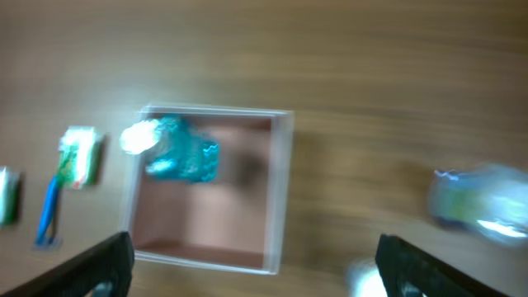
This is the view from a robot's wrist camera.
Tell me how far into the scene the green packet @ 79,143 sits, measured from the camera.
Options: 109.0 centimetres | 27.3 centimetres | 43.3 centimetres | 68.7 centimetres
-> 43.3 centimetres
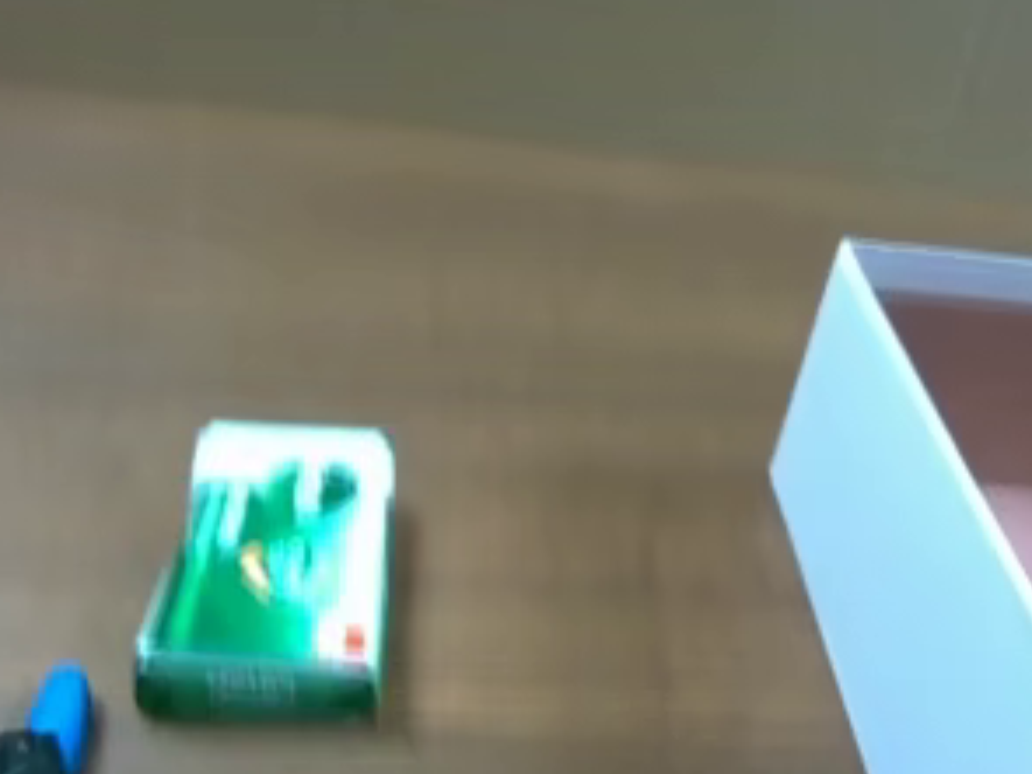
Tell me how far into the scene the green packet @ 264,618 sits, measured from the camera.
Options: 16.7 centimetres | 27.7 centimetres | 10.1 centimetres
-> 27.7 centimetres
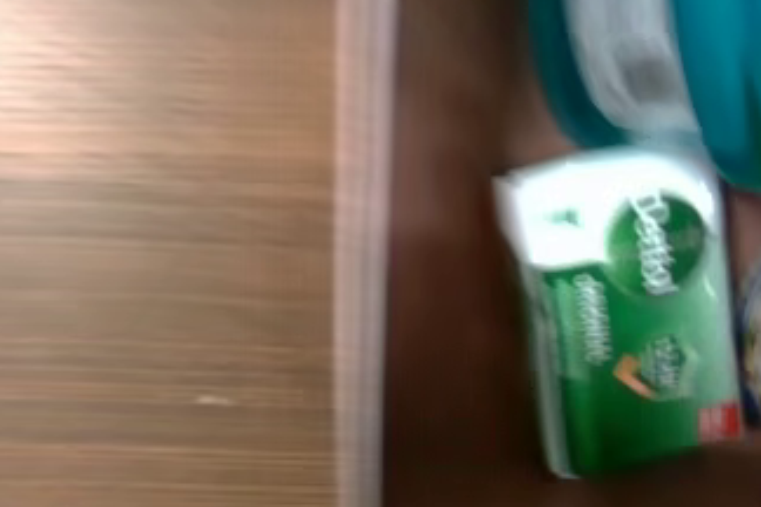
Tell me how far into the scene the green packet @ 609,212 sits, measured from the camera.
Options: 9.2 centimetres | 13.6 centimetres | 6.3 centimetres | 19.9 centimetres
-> 19.9 centimetres
